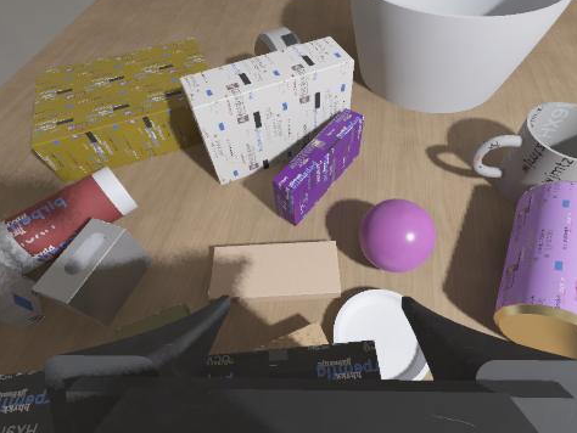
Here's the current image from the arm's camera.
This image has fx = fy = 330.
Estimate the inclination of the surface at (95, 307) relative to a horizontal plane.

~90°

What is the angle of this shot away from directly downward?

~35°

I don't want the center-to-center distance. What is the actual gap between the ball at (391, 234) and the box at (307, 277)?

~2.1 cm

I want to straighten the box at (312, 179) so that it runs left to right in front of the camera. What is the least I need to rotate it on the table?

~52°

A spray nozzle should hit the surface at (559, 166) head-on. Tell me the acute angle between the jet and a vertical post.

~88°

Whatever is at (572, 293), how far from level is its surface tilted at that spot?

~9°

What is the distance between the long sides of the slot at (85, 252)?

~1.6 cm

